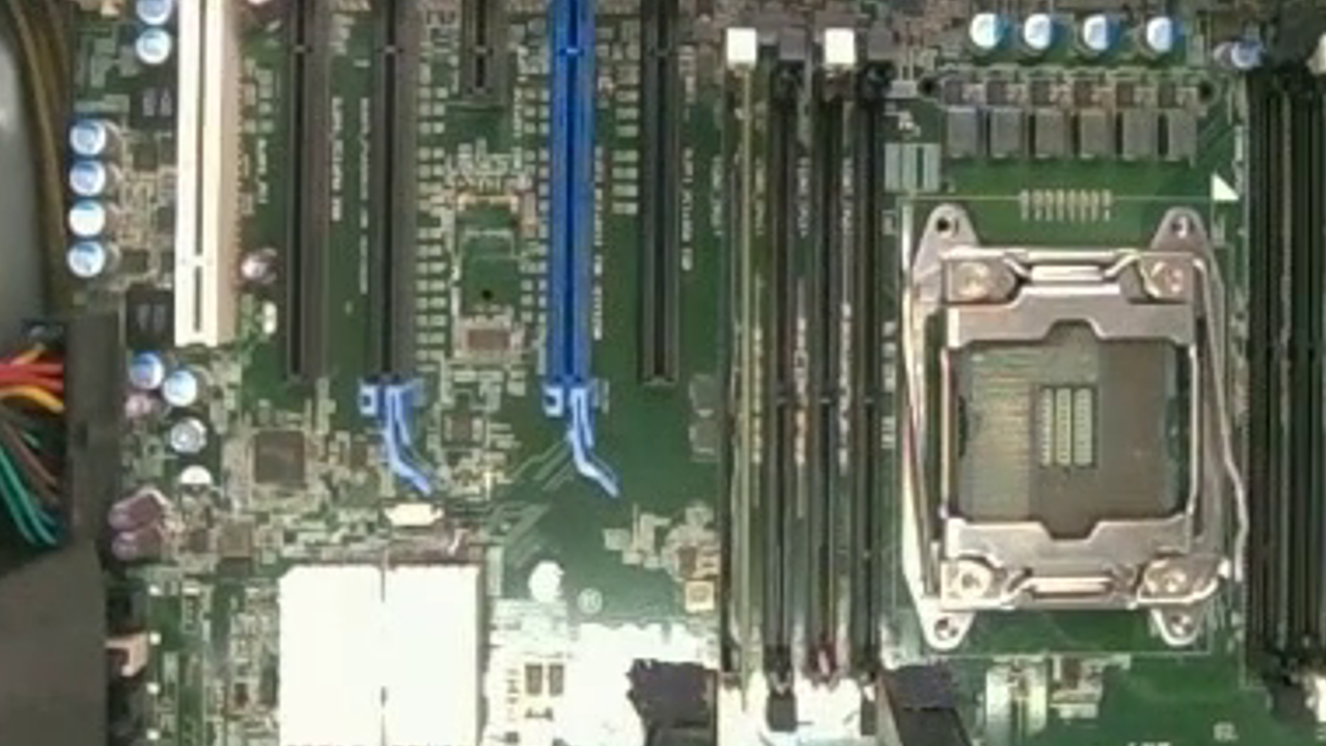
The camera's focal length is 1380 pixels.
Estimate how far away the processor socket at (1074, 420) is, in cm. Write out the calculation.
Real size ~ 8.3 cm
Edge pixels: (1074, 250), (1074, 607)
Size in pixels = 607 - 250 = 357 px
Depth = focal length * real size / size in pixels = 1380 * 8.3 / 357 = 32.1 cm
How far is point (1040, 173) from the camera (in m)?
0.325
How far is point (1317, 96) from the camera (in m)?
0.323
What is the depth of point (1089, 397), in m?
0.322
